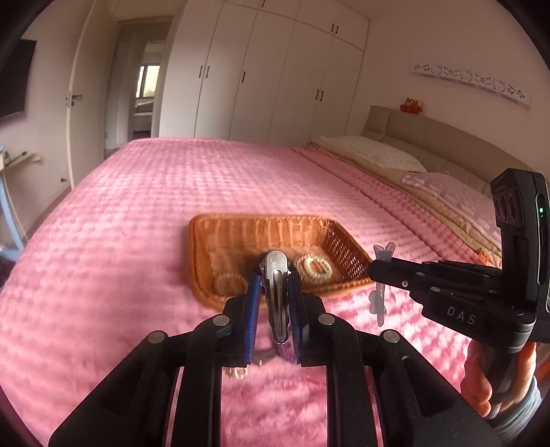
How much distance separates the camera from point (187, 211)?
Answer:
It's roughly 0.45 metres from the lens.
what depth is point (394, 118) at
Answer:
I'd estimate 1.47 metres.
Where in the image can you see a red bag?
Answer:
This image doesn't seem to have a red bag in it.
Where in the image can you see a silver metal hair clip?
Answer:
(277, 292)
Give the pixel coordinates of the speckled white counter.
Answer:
I can't tell, because I don't see any speckled white counter.
